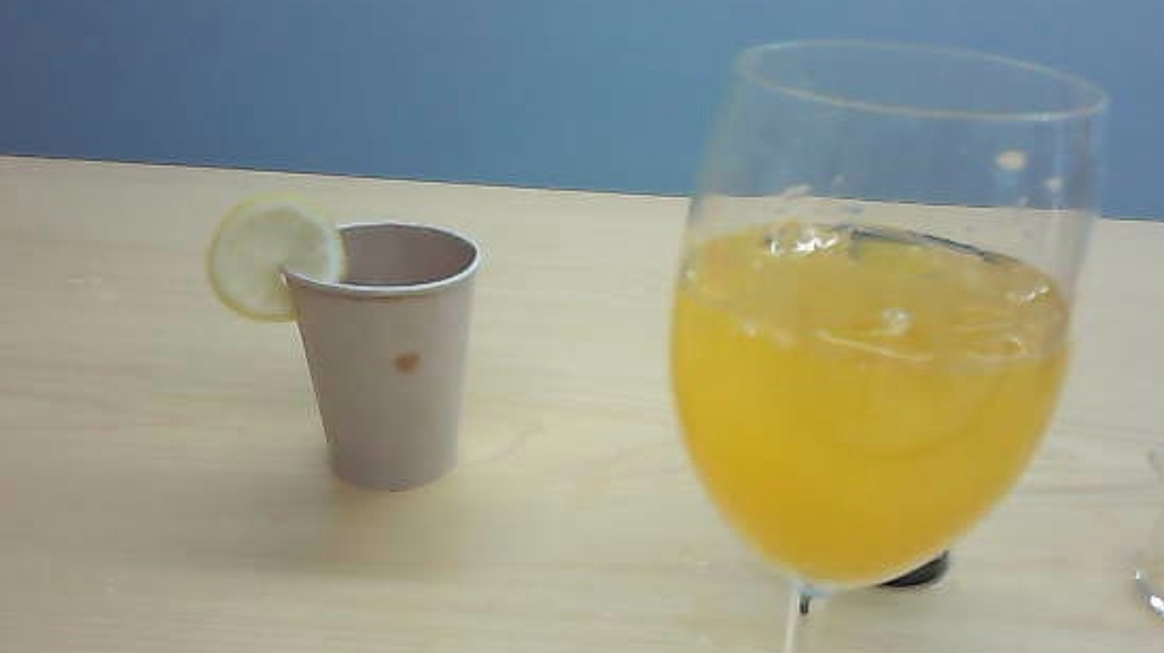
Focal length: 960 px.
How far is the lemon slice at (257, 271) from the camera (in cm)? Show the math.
Physical size ≈ 4.6 cm
Edges: (224, 305), (314, 215)
Size in the image = √((314 - 224)² + (305 - 215)²) = 127 px
Depth = focal length × physical size / size in the image = 960 × 4.6 / 127 = 34.8 cm
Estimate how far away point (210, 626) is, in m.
0.327
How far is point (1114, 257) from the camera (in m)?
0.697
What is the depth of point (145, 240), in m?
0.630
